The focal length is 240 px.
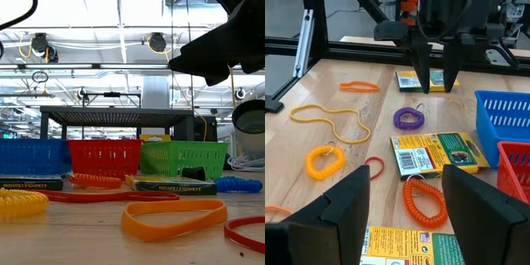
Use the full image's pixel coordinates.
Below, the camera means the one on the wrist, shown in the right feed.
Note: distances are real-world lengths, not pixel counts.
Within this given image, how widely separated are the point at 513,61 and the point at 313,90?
42.4 cm

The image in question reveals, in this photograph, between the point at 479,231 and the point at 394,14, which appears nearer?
the point at 479,231

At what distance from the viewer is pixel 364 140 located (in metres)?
0.337

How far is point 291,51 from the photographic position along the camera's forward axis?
0.569 metres

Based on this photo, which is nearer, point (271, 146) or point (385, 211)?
point (385, 211)

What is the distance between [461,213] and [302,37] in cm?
52.2

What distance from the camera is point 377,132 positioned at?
1.163ft

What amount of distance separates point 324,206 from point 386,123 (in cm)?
31.1

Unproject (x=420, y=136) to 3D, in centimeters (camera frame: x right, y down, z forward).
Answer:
(3.0, 0.6, 33.3)

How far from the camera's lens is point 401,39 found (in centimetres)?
30.6

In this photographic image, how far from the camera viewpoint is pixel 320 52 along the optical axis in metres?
0.556

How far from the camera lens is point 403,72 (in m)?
0.505

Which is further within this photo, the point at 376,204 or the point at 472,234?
the point at 376,204

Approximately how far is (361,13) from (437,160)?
4.392 metres

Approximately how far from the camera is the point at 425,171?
284mm

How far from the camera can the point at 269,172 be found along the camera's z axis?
0.278m

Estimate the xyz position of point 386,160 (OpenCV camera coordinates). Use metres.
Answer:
(-0.015, 0.036, 0.309)
